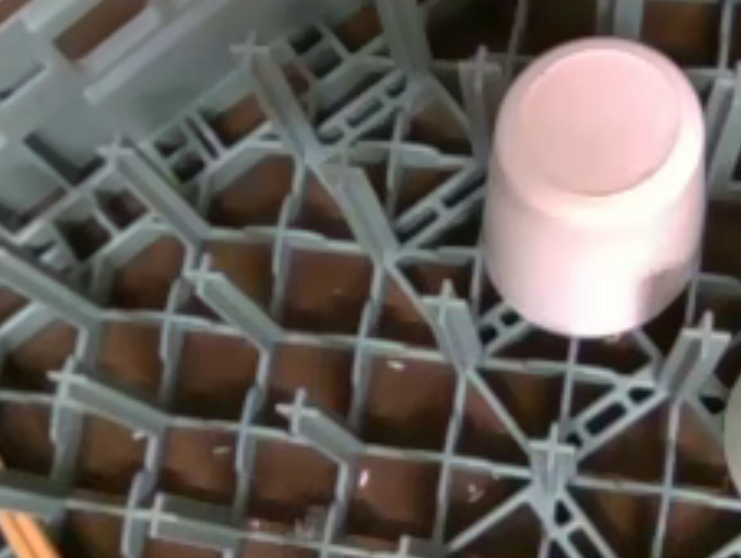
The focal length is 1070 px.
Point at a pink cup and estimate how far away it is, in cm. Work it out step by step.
Position in the image: (598, 142)
Opposite edges: (490, 188), (703, 188)
Span in pixels = 703 - 490 = 213 px
Physical span ≈ 6.0 cm
Depth = focal length * physical span / span in pixels = 1070 * 6.0 / 213 = 30.1 cm
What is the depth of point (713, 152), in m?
0.342
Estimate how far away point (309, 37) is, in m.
0.422
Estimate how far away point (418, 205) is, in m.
0.403
